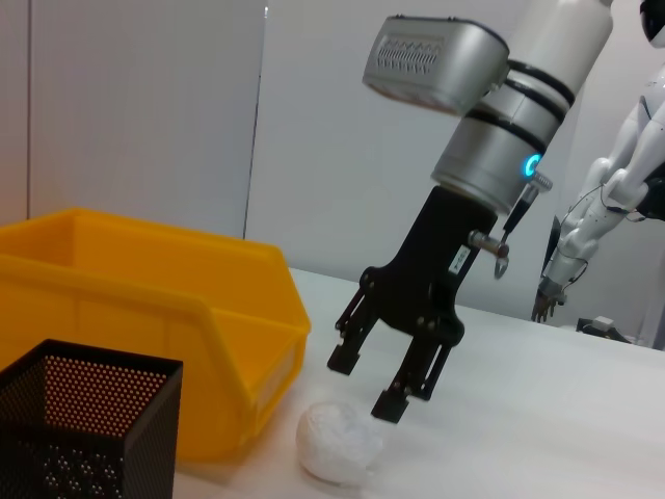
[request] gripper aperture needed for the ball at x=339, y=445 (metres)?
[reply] Approximately 0.055 metres.
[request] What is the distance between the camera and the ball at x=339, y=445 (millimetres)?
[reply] Approximately 420 millimetres.
